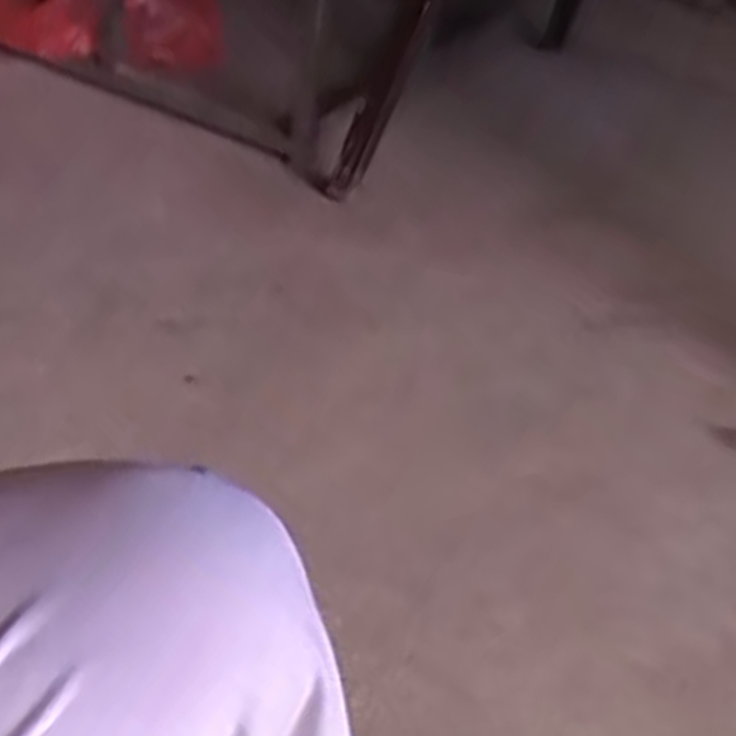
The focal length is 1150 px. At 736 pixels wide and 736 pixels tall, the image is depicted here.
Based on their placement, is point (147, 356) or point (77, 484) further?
point (147, 356)

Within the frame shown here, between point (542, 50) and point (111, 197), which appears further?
point (542, 50)

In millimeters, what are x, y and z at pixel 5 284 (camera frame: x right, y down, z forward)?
(-363, -84, 1140)

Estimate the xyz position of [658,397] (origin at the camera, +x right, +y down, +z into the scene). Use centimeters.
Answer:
(29.5, 3.0, 118.8)

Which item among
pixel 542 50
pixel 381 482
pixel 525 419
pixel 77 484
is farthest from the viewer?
pixel 542 50

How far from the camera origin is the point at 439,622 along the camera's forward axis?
0.92 m

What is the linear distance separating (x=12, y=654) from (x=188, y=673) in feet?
0.17

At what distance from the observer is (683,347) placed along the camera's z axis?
126.4cm

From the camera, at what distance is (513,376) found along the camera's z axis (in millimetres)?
1186

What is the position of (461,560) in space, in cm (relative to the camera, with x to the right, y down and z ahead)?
(7.9, 16.3, 97.8)

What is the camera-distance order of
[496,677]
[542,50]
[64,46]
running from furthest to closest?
[542,50], [64,46], [496,677]

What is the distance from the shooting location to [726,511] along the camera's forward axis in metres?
1.11

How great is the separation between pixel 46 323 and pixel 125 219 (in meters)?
0.23

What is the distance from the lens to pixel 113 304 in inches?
44.61

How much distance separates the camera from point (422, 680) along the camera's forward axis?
0.88m

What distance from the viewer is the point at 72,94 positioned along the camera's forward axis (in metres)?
1.45

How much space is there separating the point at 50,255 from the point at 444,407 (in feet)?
1.43

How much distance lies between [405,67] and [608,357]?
39.3 cm

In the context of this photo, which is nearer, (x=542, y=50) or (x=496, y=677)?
(x=496, y=677)

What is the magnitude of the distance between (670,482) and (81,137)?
0.78 m

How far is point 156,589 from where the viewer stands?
1.132 feet

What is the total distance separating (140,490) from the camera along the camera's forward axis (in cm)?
36.6

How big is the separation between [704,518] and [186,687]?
2.830ft
